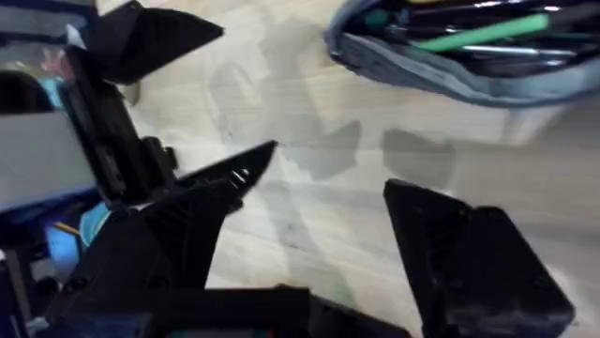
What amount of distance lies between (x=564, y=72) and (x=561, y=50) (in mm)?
28

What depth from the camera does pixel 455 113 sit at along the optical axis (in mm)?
303

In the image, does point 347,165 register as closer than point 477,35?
No

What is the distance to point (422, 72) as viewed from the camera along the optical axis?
8.98 inches

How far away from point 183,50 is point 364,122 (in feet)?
0.616

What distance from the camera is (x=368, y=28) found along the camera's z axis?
279 mm

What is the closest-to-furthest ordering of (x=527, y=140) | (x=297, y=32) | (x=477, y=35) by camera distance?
(x=477, y=35)
(x=527, y=140)
(x=297, y=32)

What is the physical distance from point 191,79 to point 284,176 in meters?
0.229

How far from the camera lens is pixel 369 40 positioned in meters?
0.247

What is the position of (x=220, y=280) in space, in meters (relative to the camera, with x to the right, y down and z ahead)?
(-0.145, 0.202, 0.597)

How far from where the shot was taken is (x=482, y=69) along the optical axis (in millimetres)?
254

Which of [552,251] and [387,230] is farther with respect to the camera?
[387,230]

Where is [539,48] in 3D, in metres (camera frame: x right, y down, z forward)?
(0.159, -0.079, 0.232)

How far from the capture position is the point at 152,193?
26.4 cm

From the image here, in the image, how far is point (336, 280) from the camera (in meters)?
0.428

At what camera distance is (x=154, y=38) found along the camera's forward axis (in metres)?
0.264

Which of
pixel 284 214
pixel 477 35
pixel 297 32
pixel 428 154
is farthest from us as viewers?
pixel 284 214

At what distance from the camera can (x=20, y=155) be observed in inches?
8.55

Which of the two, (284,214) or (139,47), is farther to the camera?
(284,214)

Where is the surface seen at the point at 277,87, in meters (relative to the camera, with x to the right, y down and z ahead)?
(-0.033, -0.096, 0.429)

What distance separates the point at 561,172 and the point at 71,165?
35.9 centimetres

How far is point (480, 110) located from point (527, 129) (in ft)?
0.124

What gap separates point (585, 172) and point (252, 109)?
358mm
